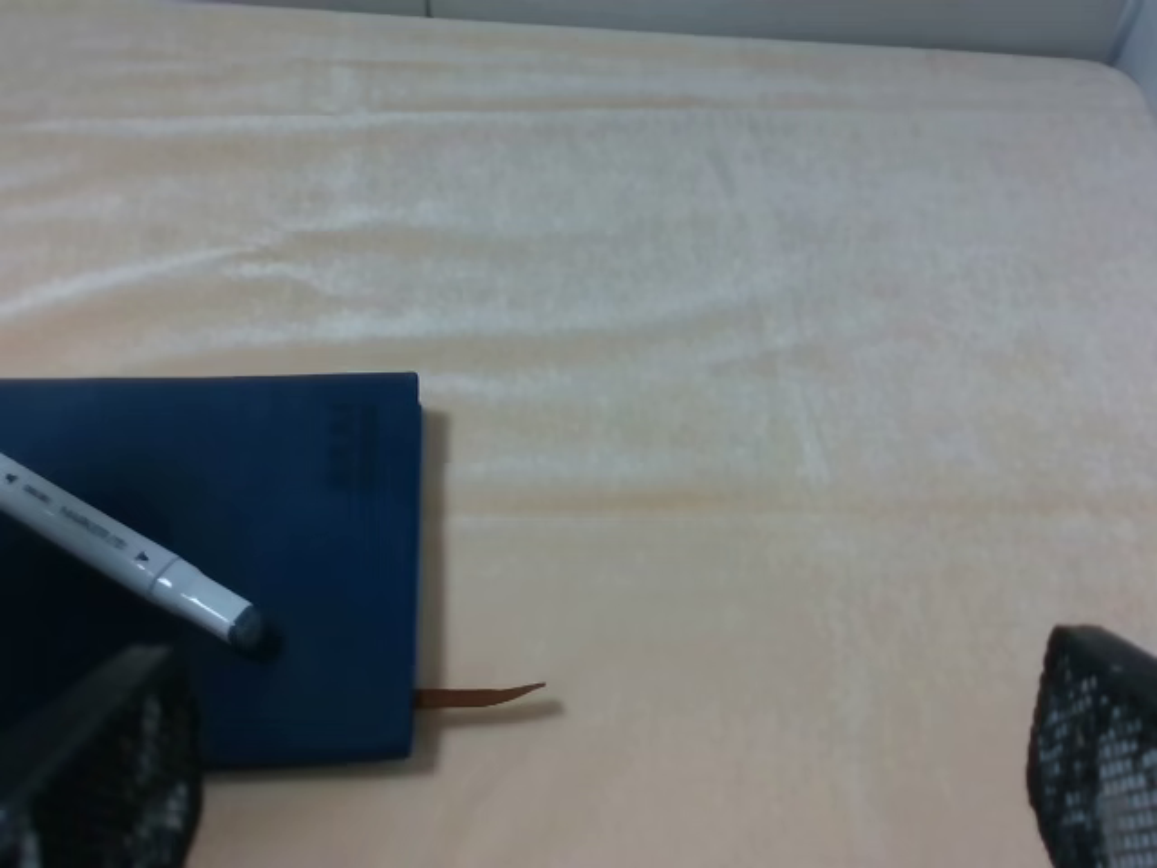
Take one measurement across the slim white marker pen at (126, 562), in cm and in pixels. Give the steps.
True size ~ 1.7 cm
Opposite edges: (116, 581), (142, 536)
Apparent size = sqrt((142 - 116)**2 + (581 - 536)**2) = 52 px
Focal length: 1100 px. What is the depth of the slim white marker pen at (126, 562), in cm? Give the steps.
Depth = focal length * true size / apparent size = 1100 * 1.7 / 52 = 36.0 cm
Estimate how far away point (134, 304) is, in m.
0.482
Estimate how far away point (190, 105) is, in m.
0.571
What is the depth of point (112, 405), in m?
0.426
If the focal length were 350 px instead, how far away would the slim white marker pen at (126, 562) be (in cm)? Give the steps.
Depth = focal length * true size / apparent size = 350 * 1.7 / 52 = 11.4 cm
